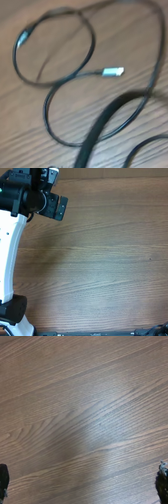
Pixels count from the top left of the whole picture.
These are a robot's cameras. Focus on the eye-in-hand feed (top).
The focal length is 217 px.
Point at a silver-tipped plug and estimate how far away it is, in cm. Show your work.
Position in the image: (113, 72)
Endpoints: (102, 71), (123, 71)
Span in pixels = 123 - 102 = 21 px
Real span ~ 3.2 cm
Depth = focal length * real span / span in pixels = 217 * 3.2 / 21 = 33.1 cm
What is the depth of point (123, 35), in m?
0.346
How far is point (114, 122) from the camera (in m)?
0.304
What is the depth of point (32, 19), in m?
0.431
